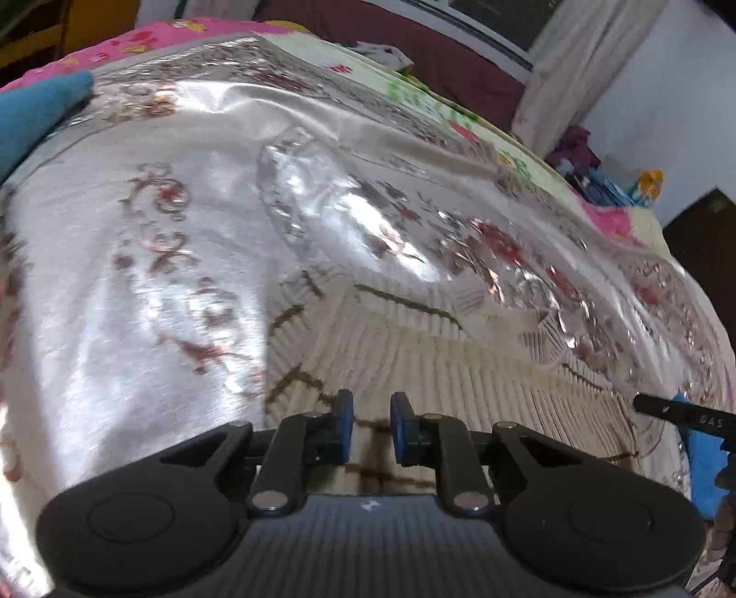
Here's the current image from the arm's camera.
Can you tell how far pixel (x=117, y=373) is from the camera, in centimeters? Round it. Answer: 13 centimeters
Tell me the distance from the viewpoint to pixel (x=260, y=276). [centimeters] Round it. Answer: 21 centimeters
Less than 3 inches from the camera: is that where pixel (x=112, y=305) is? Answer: No
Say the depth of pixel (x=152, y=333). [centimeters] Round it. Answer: 15 centimeters
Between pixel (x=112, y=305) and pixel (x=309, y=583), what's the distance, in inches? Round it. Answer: 7 inches
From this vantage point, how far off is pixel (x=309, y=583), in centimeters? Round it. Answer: 4 centimeters
